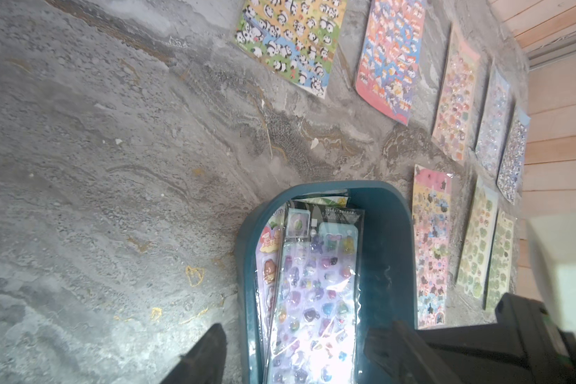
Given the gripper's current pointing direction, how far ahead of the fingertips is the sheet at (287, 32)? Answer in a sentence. The sheet at (287, 32) lies ahead of the gripper tips, along the gripper axis, by 20.0 cm.
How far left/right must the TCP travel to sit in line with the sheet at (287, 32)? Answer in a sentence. The lateral shift required before the jaws line up with the sheet at (287, 32) is 1.9 cm to the left.
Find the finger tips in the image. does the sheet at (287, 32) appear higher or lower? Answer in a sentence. The sheet at (287, 32) is higher in the image.
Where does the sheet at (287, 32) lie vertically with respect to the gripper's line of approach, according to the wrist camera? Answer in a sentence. The up/down move of the end effector in its own frame that lines it up with the sheet at (287, 32) is 12.0 cm up.
